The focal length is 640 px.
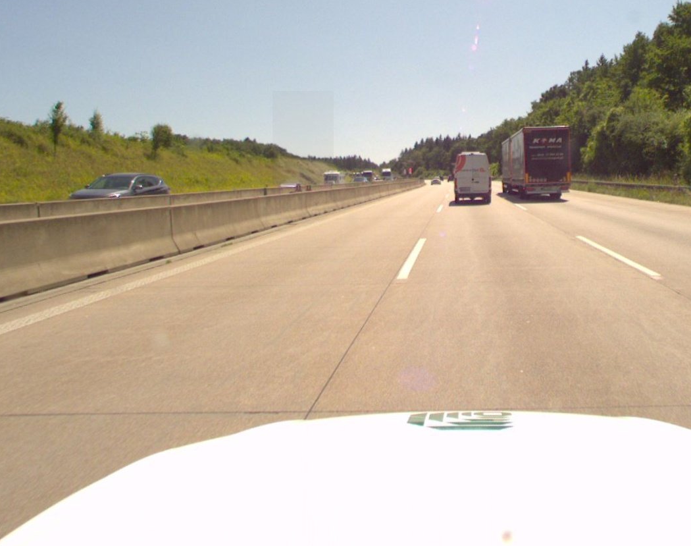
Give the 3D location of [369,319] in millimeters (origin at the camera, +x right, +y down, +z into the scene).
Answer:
(313, 476, 7077)

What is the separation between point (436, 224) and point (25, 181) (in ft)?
125

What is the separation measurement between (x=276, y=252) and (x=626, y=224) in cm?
1017

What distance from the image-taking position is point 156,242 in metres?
13.7

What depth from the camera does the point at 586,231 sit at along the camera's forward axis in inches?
626

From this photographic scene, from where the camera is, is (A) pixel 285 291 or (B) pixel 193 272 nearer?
(A) pixel 285 291

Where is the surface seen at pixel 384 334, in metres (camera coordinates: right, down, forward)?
(0.43, 0.57, 6.41)

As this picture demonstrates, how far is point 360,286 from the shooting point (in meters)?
9.18

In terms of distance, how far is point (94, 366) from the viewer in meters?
5.97

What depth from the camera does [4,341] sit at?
710 cm

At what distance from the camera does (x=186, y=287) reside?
388 inches

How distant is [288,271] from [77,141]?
2311 inches

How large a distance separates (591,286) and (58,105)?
5666cm

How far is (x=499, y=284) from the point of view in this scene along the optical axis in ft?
28.7

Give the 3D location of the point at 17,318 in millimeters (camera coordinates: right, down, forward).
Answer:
(-3677, 443, 8306)

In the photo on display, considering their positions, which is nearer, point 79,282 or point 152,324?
point 152,324

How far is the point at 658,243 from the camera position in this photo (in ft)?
41.7

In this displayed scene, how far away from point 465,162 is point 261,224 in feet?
46.5

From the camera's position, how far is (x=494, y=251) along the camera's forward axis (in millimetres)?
12425

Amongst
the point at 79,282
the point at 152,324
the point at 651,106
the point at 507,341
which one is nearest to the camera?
the point at 507,341

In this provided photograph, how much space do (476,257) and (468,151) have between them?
2399 centimetres

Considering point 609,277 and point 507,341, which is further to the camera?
point 609,277

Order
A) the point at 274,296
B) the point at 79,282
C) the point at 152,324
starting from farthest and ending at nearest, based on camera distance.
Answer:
1. the point at 79,282
2. the point at 274,296
3. the point at 152,324
